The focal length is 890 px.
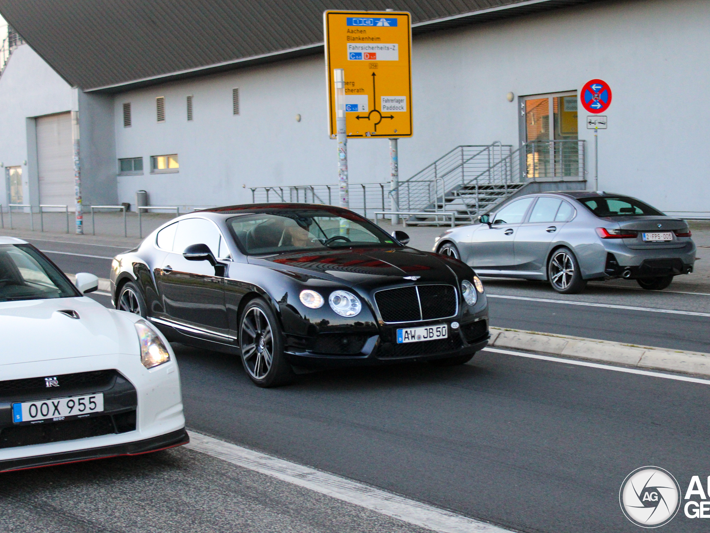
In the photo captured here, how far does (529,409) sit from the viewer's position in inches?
238

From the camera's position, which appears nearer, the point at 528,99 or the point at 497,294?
the point at 497,294

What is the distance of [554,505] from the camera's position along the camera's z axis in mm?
4204

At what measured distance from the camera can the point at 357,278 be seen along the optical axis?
6629mm

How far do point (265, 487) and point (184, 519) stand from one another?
56 centimetres

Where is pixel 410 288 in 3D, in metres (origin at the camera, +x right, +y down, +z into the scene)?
(0.41, 0.16, 6.67)

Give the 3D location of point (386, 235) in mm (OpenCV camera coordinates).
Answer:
(291, -286, 8205)

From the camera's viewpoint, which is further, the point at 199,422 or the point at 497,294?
the point at 497,294

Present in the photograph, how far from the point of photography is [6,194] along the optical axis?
157ft

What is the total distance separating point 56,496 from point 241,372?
318 centimetres

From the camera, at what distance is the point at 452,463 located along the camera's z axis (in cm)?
489

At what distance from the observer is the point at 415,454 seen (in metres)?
5.07

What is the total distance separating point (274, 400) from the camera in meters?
6.42

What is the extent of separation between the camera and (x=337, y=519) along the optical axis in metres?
4.02

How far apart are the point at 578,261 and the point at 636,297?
905mm

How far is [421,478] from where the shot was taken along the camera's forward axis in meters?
4.65

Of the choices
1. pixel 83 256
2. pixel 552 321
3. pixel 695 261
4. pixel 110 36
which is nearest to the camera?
pixel 552 321

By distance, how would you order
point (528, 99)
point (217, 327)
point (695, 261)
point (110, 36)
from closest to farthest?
point (217, 327) < point (695, 261) < point (528, 99) < point (110, 36)

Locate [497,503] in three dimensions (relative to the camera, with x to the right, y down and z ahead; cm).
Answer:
(67, 112, 424)

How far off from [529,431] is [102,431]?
2.57 m

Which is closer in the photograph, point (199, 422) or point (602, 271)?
point (199, 422)

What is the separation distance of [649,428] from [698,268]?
971 cm

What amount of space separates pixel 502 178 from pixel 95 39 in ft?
68.4
